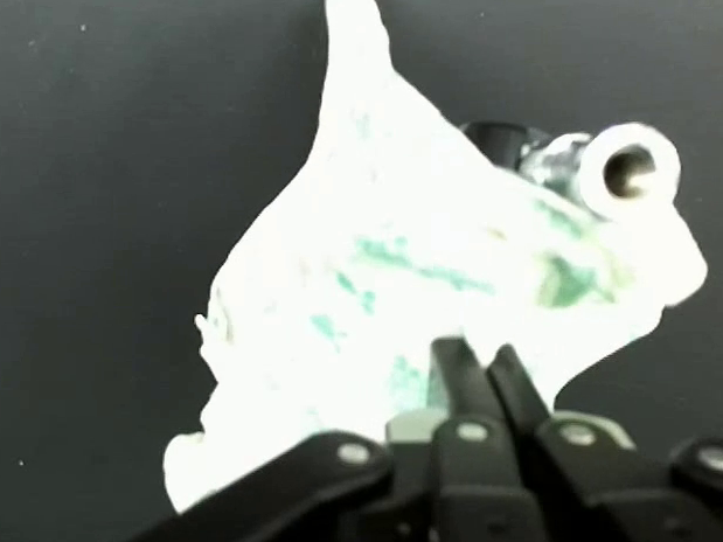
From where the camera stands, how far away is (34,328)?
323 millimetres

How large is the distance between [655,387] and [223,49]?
0.223 m

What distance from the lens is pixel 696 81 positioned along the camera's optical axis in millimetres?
317

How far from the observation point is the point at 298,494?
0.109 m

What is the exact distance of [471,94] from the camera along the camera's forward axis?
1.012 ft

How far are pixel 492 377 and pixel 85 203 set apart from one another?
0.663 ft

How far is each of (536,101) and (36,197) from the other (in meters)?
0.183

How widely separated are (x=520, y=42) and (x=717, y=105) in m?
0.079

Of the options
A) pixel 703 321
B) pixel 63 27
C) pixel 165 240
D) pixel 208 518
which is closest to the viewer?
pixel 208 518

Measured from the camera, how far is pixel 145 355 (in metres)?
0.332

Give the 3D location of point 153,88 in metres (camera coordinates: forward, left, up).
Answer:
(0.295, 0.072, 0.063)

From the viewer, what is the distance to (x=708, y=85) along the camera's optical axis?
318mm

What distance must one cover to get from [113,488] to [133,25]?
189mm

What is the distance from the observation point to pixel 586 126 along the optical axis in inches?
12.54

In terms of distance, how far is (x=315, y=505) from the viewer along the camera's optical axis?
108 mm

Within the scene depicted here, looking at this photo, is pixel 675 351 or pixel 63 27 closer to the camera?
pixel 63 27

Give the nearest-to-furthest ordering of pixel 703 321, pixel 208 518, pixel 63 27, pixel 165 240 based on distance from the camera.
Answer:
pixel 208 518, pixel 63 27, pixel 165 240, pixel 703 321

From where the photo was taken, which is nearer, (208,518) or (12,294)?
(208,518)

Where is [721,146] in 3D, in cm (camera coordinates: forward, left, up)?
(32.8, -13.4, 4.6)

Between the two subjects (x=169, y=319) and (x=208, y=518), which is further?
(x=169, y=319)

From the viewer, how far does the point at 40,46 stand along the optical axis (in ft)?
0.937

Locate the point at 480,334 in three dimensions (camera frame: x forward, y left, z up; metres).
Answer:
(0.171, -0.024, -0.013)

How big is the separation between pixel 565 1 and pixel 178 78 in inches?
5.34
